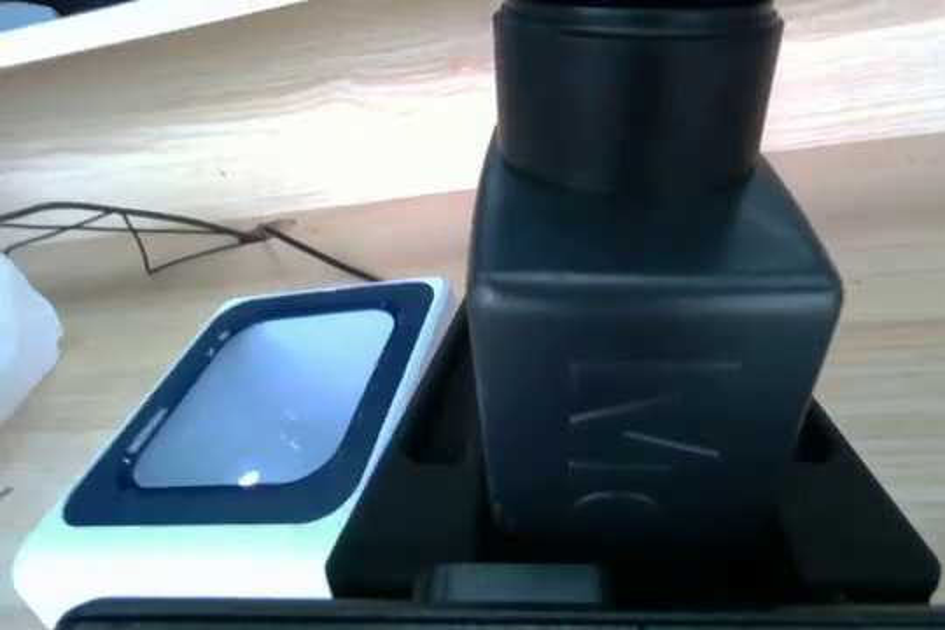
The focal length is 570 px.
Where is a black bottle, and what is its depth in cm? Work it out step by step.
Location: (655, 291)
Endpoints: (469, 277), (837, 277)
Apparent span = 837 - 469 = 368 px
Real span ≈ 3.6 cm
Distance from the camera = focal length × real span / apparent span = 570 × 3.6 / 368 = 5.6 cm
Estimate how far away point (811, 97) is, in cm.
39.2
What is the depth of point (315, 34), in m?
0.434
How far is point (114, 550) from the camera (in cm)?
13.5
